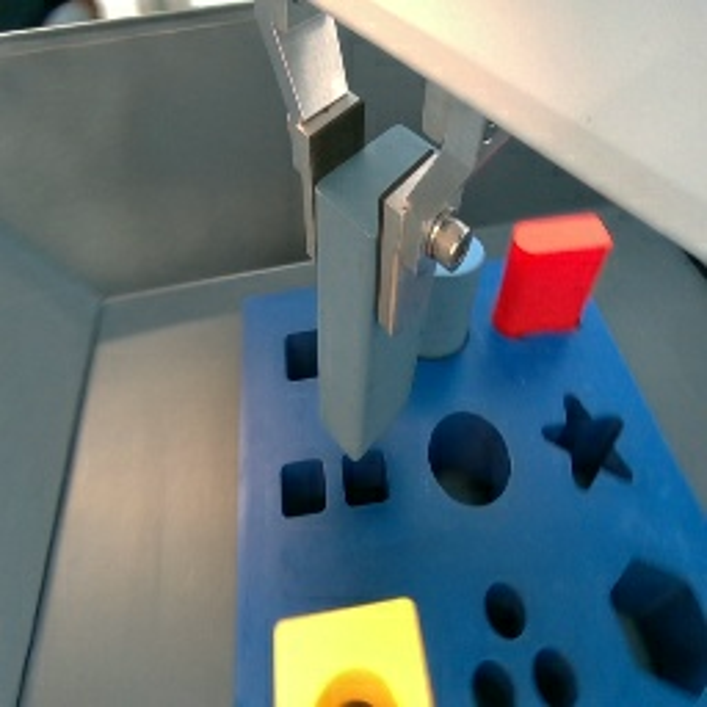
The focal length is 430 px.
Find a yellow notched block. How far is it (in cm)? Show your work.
Pixel: (368, 653)
Endpoints: (274, 653), (423, 653)
Size in the image = 423 - 274 = 149 px
Actual size ~ 4.9 cm
Distance from the camera = focal length * actual size / size in the image = 430 * 4.9 / 149 = 14.1 cm
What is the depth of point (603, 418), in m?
0.24
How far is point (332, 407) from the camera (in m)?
0.19
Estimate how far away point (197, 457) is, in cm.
28.9
